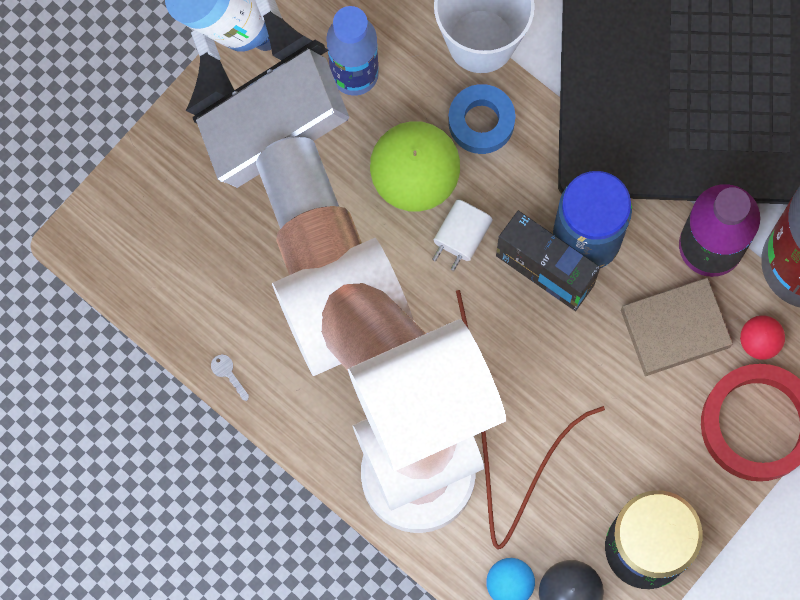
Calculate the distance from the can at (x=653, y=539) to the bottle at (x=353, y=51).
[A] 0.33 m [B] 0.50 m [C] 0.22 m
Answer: B
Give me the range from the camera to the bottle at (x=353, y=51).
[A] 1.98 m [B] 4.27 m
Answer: A
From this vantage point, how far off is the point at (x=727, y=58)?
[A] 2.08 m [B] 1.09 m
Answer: A
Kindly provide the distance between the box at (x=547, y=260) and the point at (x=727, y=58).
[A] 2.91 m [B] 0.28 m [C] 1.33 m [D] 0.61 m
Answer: B
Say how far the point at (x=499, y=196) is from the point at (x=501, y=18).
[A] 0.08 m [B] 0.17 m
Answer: B
